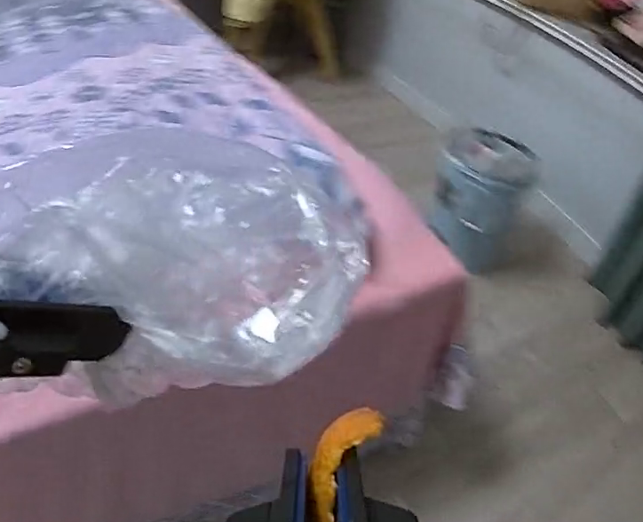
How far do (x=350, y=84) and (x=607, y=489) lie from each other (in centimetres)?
186.7

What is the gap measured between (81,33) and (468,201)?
1.121 m

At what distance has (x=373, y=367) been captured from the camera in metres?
0.741

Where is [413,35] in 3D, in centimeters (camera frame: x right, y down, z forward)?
(36.4, -91.3, 203.0)

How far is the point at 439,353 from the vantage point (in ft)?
2.606

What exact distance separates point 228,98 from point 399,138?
3.610ft

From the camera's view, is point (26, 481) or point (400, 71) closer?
point (26, 481)

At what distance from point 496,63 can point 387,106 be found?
55.0 centimetres

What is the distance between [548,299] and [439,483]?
660mm

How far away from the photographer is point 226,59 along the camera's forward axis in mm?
1136

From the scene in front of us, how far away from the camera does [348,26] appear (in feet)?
7.792

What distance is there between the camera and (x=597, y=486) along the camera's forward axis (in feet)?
3.247

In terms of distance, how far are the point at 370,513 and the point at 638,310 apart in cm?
138.9

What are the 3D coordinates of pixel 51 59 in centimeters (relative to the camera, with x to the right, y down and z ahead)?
(-64.9, -51.3, 114.6)

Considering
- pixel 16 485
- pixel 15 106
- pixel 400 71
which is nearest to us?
pixel 16 485

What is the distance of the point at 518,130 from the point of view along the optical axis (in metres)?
1.728

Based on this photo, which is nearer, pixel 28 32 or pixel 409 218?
pixel 409 218

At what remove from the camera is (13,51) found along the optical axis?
3.945 ft

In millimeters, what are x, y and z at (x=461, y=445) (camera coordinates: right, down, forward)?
(289, 372, 1039)

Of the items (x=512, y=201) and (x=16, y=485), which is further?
(x=512, y=201)

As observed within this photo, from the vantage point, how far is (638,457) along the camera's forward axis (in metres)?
1.049

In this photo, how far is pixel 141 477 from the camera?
0.654 metres

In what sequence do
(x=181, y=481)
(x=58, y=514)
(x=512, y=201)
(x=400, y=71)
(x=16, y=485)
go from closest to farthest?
(x=16, y=485) → (x=58, y=514) → (x=181, y=481) → (x=512, y=201) → (x=400, y=71)
